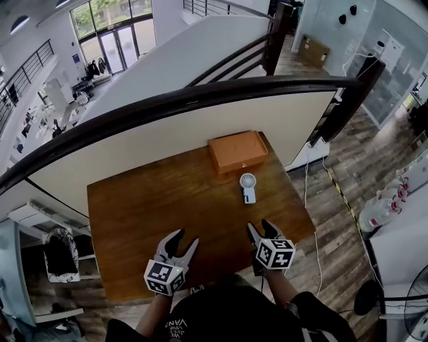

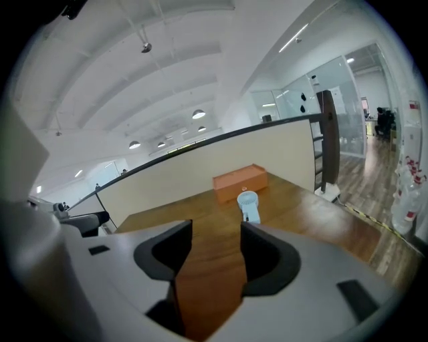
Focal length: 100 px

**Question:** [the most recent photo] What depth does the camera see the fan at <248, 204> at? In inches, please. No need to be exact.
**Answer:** ~12 in

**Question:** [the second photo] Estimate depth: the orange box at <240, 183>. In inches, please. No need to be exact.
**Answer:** ~16 in

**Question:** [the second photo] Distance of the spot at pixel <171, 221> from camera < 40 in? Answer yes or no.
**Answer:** Yes

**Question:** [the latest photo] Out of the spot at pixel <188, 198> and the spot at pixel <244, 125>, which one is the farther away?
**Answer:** The spot at pixel <244, 125>

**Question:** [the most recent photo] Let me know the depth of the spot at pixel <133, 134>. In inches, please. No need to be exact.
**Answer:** ~161 in

